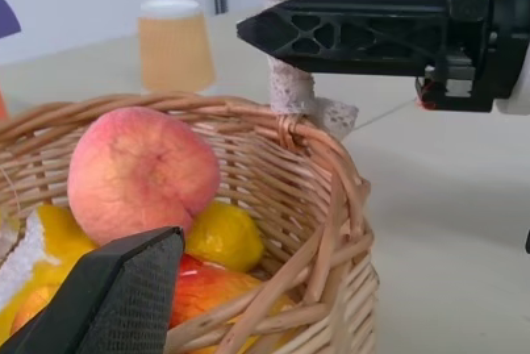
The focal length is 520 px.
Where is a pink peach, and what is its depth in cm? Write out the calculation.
Position in the image: (144, 174)
Endpoints: (68, 183), (216, 158)
Size in the image = √((216 - 68)² + (183 - 158)²) = 150 px
Real size ≈ 6.0 cm
Distance = focal length · real size / size in the image = 520 · 6.0 / 150 = 20.8 cm
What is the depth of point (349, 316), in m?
0.152
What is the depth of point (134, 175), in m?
0.205
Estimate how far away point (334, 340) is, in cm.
14.3
